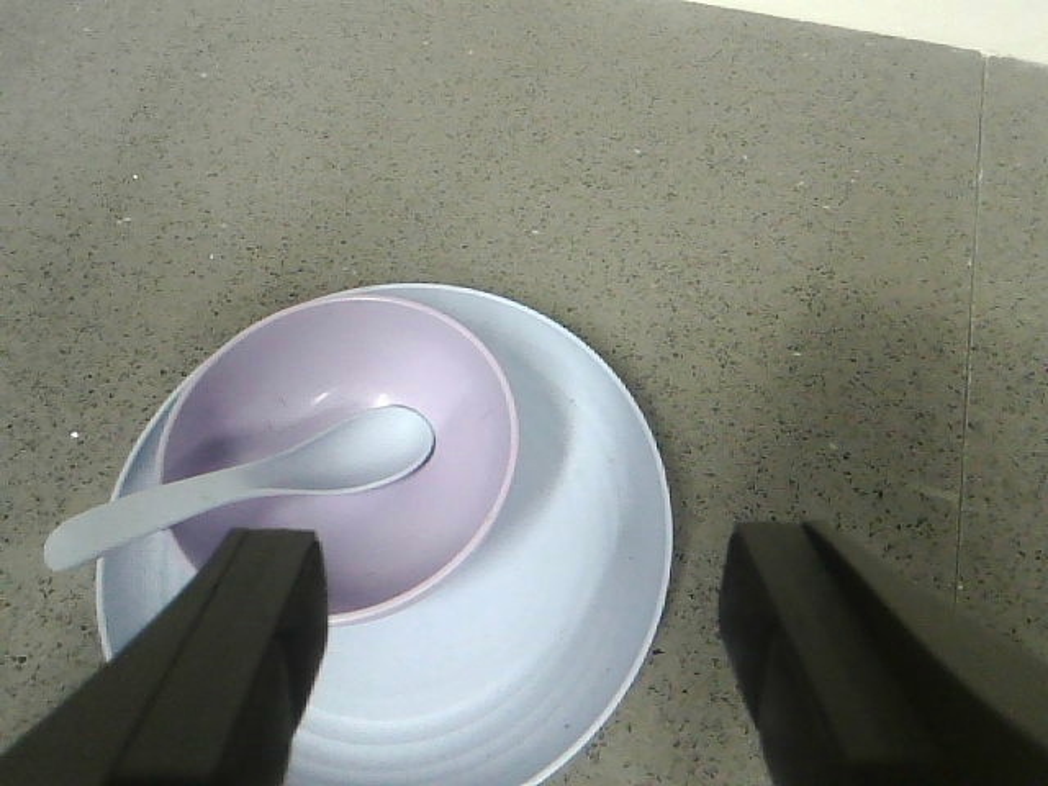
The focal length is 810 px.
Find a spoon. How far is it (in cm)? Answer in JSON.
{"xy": [383, 442], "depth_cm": 35.6}
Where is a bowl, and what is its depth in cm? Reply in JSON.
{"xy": [321, 361], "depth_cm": 35.2}
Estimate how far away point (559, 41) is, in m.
0.518
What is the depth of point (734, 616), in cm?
10.9
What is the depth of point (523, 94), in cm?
49.2
